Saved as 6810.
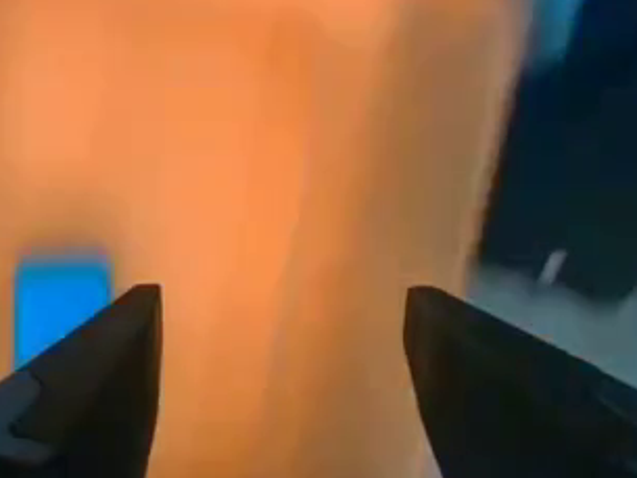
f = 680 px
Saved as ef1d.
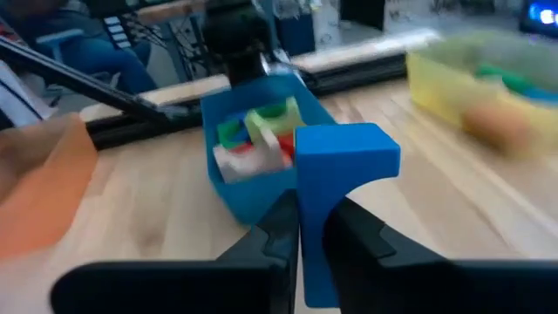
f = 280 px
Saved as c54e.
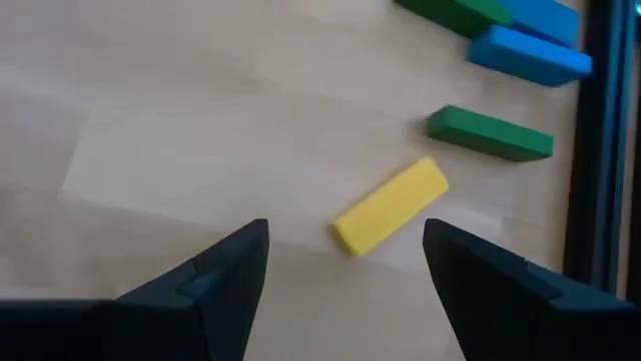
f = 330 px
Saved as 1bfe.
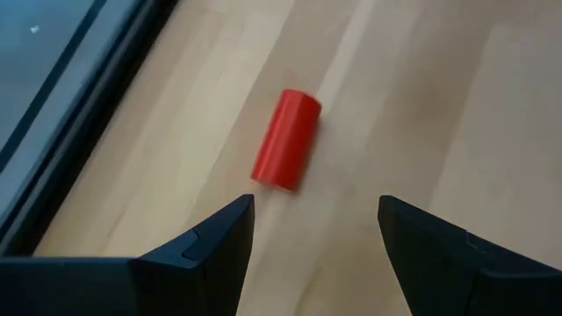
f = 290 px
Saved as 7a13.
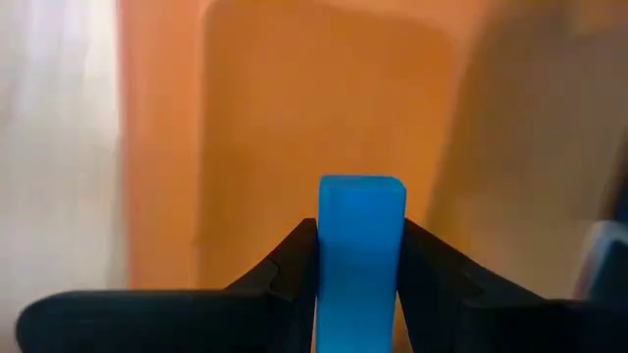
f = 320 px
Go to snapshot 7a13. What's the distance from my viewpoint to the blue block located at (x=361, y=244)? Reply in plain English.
It's 8.5 centimeters away.
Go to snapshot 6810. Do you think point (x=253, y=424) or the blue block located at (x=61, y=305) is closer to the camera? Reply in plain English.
The nearer one is the blue block located at (x=61, y=305).
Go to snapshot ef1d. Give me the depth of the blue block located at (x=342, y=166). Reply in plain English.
Estimated at 8.4 centimeters.
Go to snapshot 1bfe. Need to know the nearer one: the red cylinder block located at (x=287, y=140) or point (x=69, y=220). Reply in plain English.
The red cylinder block located at (x=287, y=140) is nearer.
